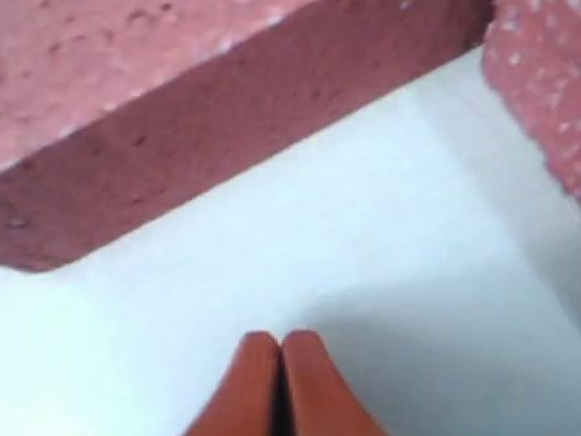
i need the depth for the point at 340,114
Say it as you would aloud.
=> fourteen centimetres
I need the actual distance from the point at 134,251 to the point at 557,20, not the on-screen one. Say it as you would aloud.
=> nine centimetres
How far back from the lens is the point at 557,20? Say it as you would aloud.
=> ten centimetres
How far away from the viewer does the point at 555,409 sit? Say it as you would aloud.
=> twelve centimetres
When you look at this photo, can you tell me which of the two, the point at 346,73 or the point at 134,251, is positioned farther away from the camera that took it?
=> the point at 134,251
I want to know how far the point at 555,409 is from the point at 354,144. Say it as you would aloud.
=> seven centimetres
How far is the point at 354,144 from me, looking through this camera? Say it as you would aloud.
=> fourteen centimetres
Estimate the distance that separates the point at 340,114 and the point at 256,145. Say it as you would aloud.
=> two centimetres
